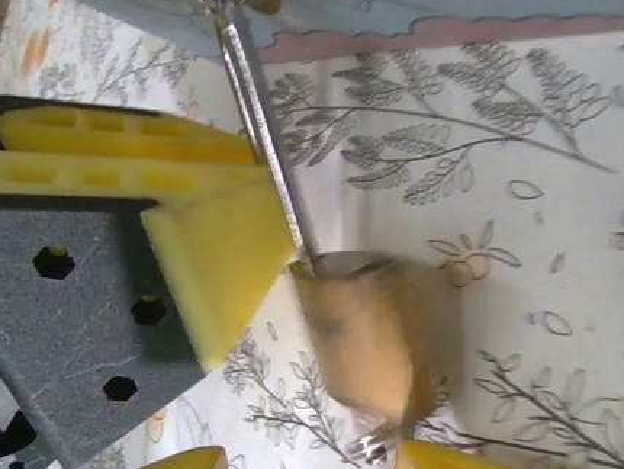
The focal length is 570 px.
farther from camera (the padlock at (364, 336) vs the point at (116, 98))	point at (116, 98)
depth of the point at (290, 185) (centimetres)	11.0
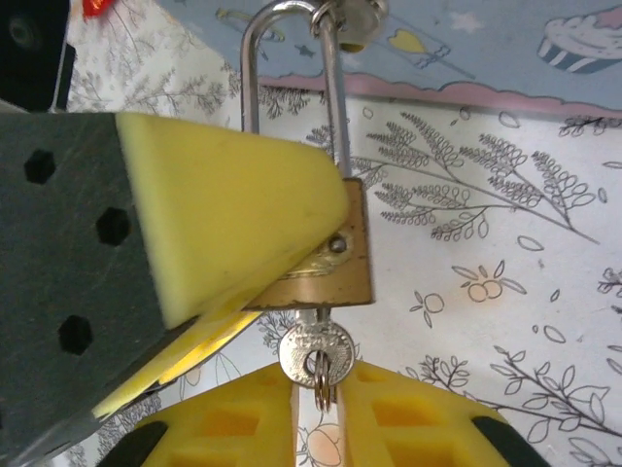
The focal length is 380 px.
farther from camera (the point at (211, 350) vs the padlock at (347, 255))	point at (211, 350)
depth of the point at (322, 36) (centimetres)	8.7
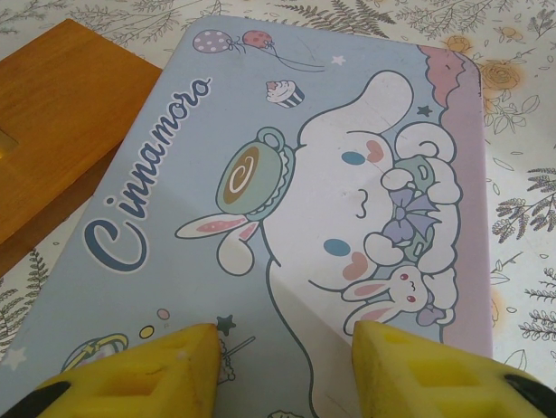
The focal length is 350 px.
farther from camera (the point at (248, 413) vs the pale blue cartoon tin at (330, 176))	pale blue cartoon tin at (330, 176)
depth of the point at (244, 176) (centimetres)	12.7
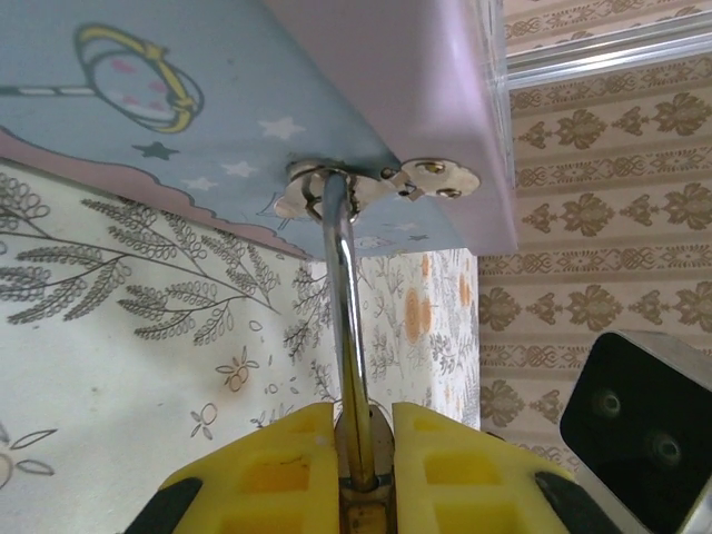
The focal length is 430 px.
farther from camera (the point at (98, 414) vs the point at (32, 117))	point at (98, 414)
depth of the shackle at (347, 323) (centimetres)	7.5
